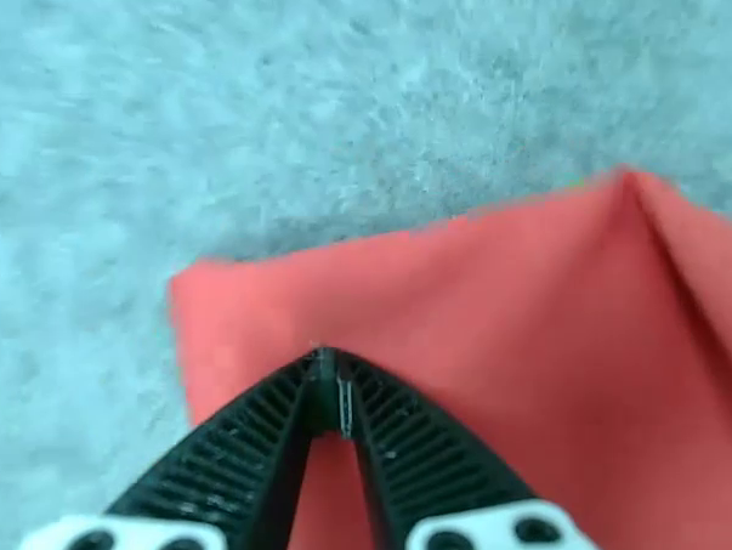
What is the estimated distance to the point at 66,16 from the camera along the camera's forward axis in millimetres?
125

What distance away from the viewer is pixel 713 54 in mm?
136

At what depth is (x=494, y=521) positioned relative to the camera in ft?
0.250

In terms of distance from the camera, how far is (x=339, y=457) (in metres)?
0.128

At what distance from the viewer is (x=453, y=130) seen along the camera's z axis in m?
0.135

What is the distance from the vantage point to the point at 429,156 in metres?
0.135

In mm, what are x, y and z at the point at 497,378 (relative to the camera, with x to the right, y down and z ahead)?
(31, 24, 131)

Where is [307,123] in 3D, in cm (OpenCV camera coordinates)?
(-1.4, -3.6, 13.2)

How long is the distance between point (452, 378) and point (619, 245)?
0.171 ft

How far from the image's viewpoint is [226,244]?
13.4 centimetres

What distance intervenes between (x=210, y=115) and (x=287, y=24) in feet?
0.091

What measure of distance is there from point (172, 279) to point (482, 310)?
0.075m

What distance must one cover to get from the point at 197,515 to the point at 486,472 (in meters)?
0.044

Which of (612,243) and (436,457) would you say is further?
(612,243)

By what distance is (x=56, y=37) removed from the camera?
0.125 m

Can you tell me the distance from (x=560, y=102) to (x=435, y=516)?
0.101 meters

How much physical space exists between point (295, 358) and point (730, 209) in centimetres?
11.7

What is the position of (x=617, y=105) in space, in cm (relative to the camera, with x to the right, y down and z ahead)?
(6.2, -4.2, 13.7)

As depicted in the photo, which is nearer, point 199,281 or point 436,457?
point 436,457

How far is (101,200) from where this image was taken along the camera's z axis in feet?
0.427
